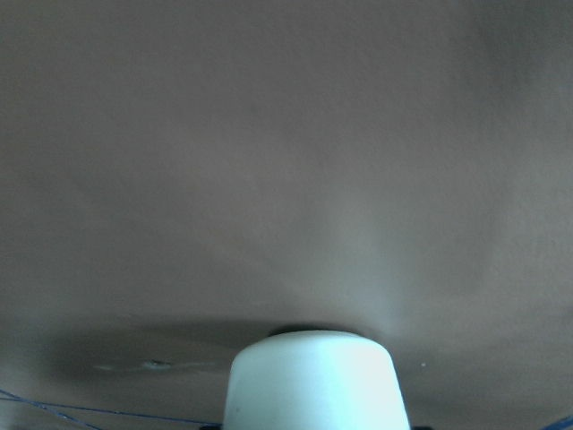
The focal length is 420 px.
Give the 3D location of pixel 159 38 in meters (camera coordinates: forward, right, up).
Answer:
(0.059, -0.018, 0.025)

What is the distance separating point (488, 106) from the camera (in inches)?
2.44

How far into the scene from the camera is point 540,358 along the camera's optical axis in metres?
0.143

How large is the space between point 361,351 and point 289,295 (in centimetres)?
2.8

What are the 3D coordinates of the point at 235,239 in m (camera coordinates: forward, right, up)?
(0.102, -0.013, -0.005)

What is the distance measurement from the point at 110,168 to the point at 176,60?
0.033 metres

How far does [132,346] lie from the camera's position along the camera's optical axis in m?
0.187

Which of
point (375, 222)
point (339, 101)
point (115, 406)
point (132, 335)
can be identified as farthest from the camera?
point (115, 406)

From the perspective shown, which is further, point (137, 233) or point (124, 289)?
point (124, 289)

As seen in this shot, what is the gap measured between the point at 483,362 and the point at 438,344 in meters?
0.024

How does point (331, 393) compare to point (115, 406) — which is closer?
point (331, 393)

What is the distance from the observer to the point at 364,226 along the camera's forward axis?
9.1cm

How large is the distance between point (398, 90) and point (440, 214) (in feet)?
0.108

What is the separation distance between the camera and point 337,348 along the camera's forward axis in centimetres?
12.2

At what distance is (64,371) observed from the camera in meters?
0.248

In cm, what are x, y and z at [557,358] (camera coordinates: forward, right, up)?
(14.1, 9.2, -4.8)

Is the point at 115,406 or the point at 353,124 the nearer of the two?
the point at 353,124

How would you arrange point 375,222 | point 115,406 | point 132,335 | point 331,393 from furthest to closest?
point 115,406 → point 132,335 → point 331,393 → point 375,222

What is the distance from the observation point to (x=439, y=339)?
0.138 m

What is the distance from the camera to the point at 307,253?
103mm

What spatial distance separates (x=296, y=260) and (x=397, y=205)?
0.033m

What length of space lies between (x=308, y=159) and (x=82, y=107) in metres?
0.040

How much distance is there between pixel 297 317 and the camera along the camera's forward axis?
13.7cm
